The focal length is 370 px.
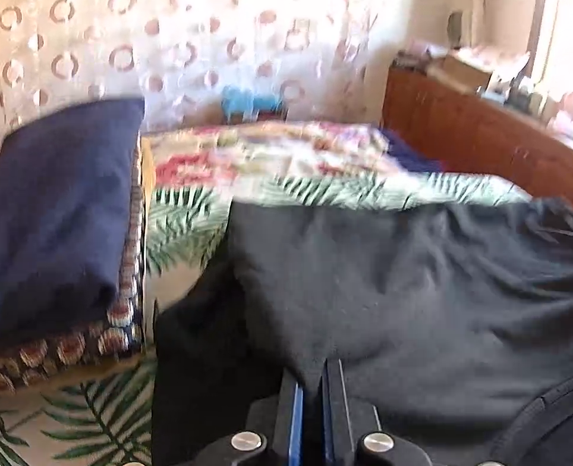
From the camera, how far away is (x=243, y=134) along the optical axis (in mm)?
1288

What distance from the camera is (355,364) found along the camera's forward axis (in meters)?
0.200

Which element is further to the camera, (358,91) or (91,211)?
(358,91)

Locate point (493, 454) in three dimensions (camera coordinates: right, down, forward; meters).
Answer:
(0.116, 0.121, 0.155)

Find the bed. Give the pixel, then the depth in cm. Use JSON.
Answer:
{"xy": [25, 447], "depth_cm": 14.5}

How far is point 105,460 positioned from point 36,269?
4.17 inches

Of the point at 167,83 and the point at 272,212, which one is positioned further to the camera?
the point at 167,83

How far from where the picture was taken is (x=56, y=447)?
15.1 cm

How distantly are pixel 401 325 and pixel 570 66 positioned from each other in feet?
6.796

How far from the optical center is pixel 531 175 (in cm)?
130.8

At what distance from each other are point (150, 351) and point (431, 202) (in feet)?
1.083

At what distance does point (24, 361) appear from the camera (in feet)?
0.473

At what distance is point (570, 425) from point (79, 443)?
0.310 metres

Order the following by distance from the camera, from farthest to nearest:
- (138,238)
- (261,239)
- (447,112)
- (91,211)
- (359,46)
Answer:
(359,46)
(447,112)
(261,239)
(138,238)
(91,211)

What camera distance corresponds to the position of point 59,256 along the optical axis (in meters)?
0.167

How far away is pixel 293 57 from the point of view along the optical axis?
75.82 inches

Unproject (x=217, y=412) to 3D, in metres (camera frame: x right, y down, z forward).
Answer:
(-0.037, 0.090, 0.171)

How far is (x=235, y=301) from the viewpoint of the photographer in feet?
0.766
